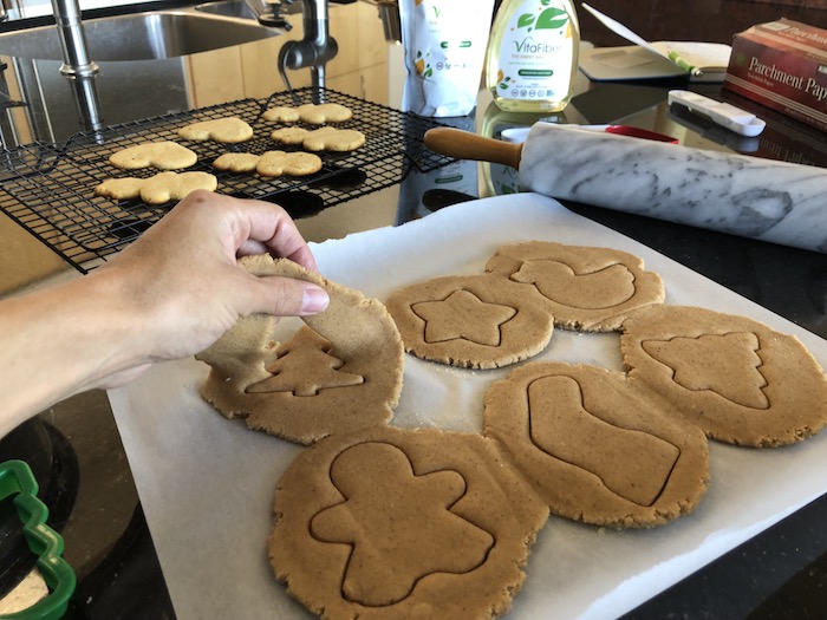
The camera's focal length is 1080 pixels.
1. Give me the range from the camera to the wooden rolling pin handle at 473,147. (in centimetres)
Estimated at 93.8 cm.
